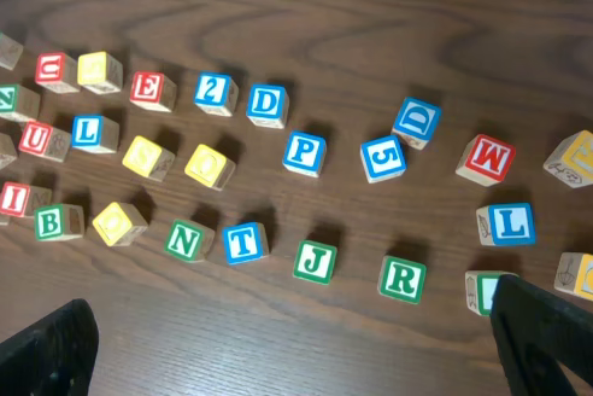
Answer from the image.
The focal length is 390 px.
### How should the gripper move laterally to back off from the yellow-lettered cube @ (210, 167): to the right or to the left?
Right.

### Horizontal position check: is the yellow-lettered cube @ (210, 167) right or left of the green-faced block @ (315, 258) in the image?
Left.

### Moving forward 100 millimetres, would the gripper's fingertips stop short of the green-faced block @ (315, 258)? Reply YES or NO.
YES.

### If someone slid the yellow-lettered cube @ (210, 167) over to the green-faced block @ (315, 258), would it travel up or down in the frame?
Down.

